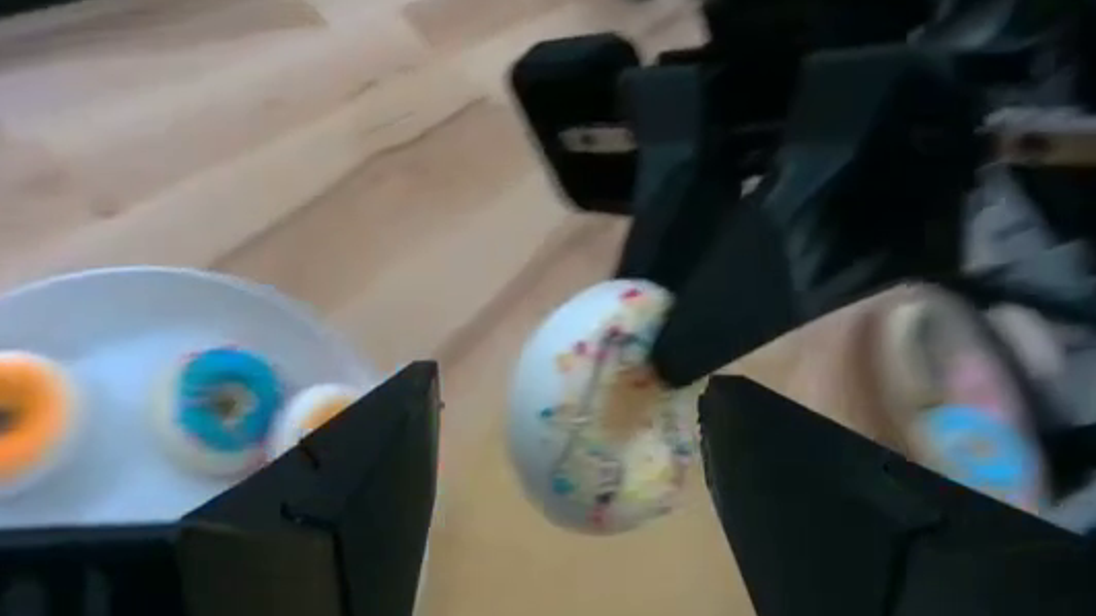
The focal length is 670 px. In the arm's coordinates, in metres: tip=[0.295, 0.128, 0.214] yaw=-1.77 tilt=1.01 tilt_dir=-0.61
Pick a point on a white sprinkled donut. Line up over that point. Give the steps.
White sprinkled donut: pixel (598, 411)
Going straight down, the gripper lands at: (549, 410)
Error right in the image: about 0.009 m
Error up in the image: about 0.001 m
Image right, in the arm's axes = (cos(yaw), sin(yaw)) = (cos(-1.77), sin(-1.77)) = (-0.198, -0.980)
Image up, in the arm's axes = (-sin(yaw), cos(yaw)) = (0.980, -0.198)
Move = error right * image right + error up * image up = 0.009 * (-0.198, -0.980) + 0.001 * (0.980, -0.198) = (-0.001, -0.009) m
Target = tip + move = (0.295, 0.128) + (-0.001, -0.009) = (0.294, 0.119) m
Length of the move = sqrt((-0.001)^2 + (-0.009)^2) = 0.009 m
Lined up before moving (within 0.02 m)? 0.009 < 0.02, so yes
